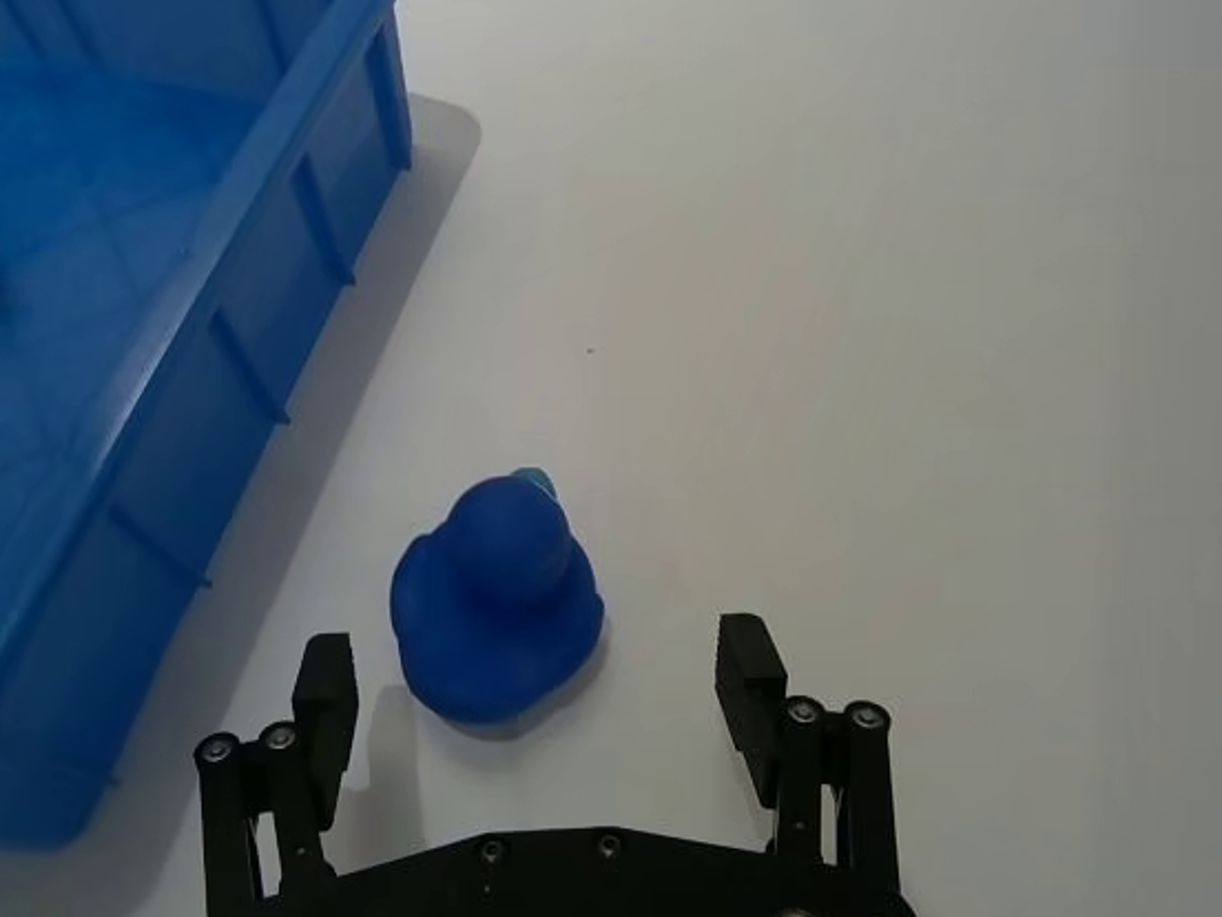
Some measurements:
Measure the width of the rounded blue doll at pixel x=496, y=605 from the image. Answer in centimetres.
4.5 cm wide.

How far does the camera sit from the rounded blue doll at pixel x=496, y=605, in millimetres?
The camera is 179 mm from the rounded blue doll at pixel x=496, y=605.

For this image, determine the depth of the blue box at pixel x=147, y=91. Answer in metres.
The depth is 0.292 m.

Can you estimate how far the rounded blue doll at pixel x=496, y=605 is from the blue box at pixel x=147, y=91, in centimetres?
It comes to 22.3 cm.

